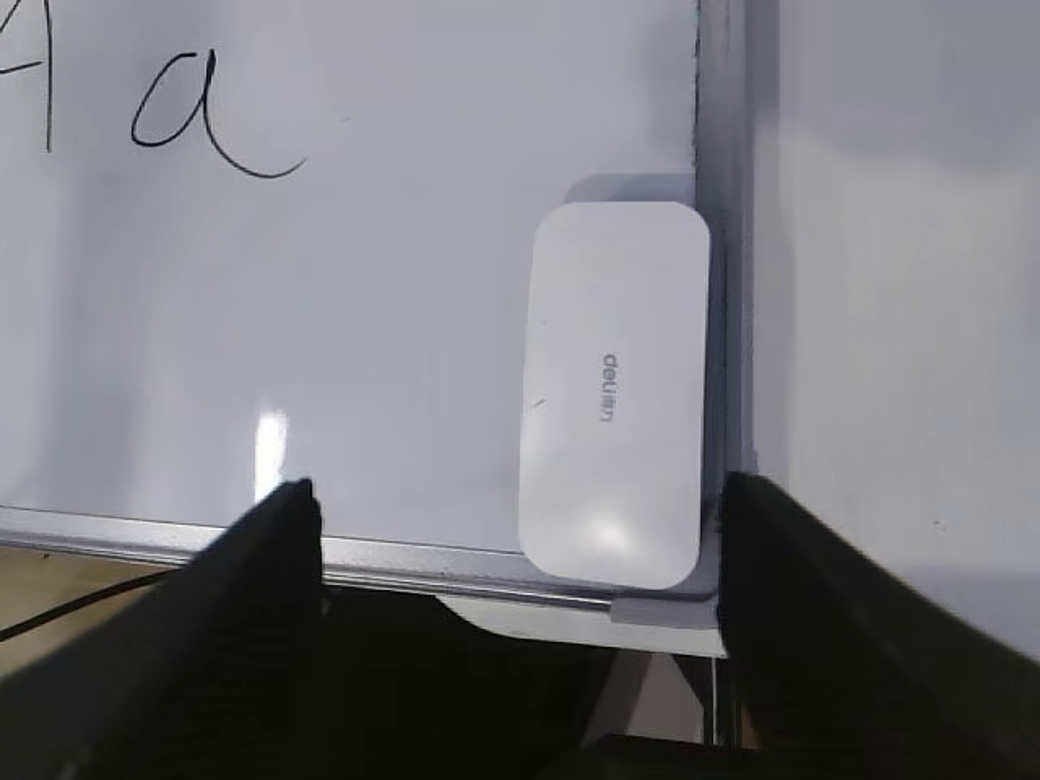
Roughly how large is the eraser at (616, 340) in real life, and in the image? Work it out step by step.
Real span ~ 13.2 cm
Endpoints: (606, 583), (622, 202)
Span in the image = sqrt((622 - 606)**2 + (583 - 202)**2) = 381 px
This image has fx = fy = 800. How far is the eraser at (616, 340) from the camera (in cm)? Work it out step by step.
Depth = focal length * real span / span in the image = 800 * 13.2 / 381 = 27.7 cm
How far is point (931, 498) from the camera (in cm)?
28.0
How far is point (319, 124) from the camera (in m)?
0.352
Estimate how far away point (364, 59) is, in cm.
34.8
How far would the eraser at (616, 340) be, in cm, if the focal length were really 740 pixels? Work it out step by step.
Depth = focal length * real span / span in the image = 740 * 13.2 / 381 = 25.6 cm
